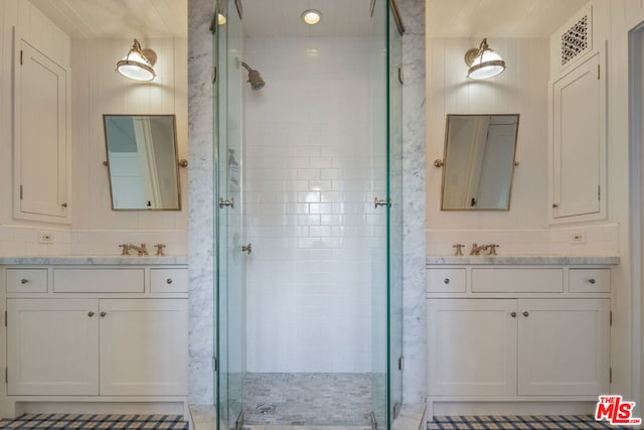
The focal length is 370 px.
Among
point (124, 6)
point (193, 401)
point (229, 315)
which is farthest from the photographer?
point (124, 6)

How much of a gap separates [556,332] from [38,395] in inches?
112

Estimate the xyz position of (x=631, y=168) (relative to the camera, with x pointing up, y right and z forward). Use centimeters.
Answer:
(25, 165, 199)

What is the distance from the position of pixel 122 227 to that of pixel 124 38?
1347 millimetres

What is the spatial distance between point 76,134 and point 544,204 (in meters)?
3.39

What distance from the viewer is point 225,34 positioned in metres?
1.55

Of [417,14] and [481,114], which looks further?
[481,114]

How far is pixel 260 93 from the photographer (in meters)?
2.66

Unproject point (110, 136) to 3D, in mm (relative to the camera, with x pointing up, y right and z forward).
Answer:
(559, -1510, 2670)

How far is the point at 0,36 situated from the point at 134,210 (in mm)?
1225

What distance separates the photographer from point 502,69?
2.55 meters

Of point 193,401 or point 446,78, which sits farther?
point 446,78

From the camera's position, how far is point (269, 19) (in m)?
2.51

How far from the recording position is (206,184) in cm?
201

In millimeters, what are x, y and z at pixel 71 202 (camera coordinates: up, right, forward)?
(86, -1787, 2678)

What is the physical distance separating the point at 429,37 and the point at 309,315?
214cm

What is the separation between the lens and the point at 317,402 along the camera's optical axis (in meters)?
2.13

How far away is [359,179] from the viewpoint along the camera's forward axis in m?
2.65

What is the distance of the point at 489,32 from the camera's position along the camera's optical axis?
2.64 m

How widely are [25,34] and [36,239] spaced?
49.7 inches

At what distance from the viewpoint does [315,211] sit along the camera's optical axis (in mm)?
2650

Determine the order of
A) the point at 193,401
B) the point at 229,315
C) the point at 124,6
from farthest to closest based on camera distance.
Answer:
1. the point at 124,6
2. the point at 193,401
3. the point at 229,315

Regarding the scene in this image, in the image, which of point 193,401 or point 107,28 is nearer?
point 193,401
